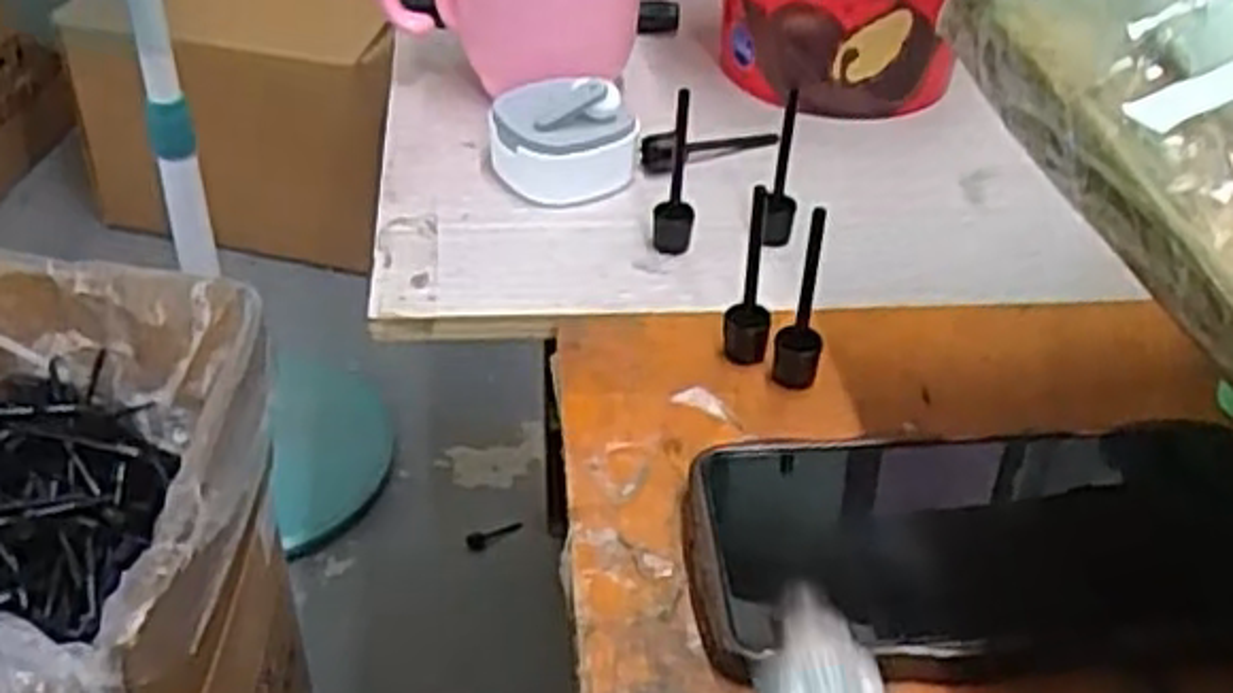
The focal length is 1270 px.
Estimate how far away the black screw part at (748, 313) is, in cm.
40.4
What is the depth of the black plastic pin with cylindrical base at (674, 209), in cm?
46.0
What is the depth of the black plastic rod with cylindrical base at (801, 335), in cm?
39.4
